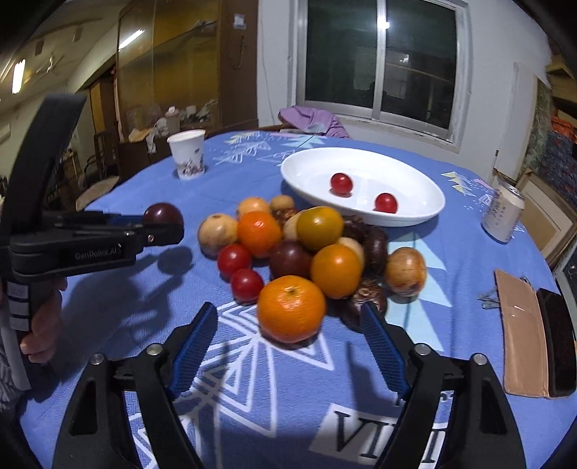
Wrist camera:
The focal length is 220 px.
Ignore everything else; how wide is the small orange @ (291, 306)?
Probably around 44 millimetres.
Which of the paper cup and the small orange @ (291, 306) is at the greater distance from the camera?
The paper cup is more distant.
